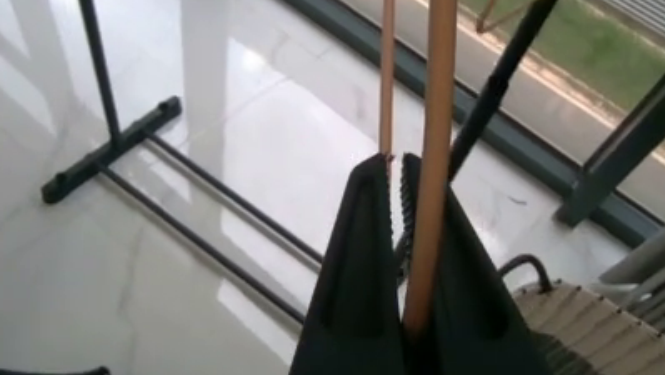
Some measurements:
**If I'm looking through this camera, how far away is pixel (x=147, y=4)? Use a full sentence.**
From where the picture was taken, pixel (x=147, y=4) is about 1605 millimeters away.

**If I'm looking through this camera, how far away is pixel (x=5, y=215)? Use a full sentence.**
From where the picture was taken, pixel (x=5, y=215) is about 1224 millimeters away.

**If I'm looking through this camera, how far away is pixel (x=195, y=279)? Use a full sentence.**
From where the picture was taken, pixel (x=195, y=279) is about 1219 millimeters away.

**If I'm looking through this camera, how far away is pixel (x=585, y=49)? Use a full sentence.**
From where the picture was taken, pixel (x=585, y=49) is about 1245 millimeters away.

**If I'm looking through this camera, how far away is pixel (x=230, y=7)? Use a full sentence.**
From where the picture was taken, pixel (x=230, y=7) is about 1644 millimeters away.

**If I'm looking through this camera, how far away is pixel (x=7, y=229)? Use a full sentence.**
From where the picture was taken, pixel (x=7, y=229) is about 1208 millimeters away.

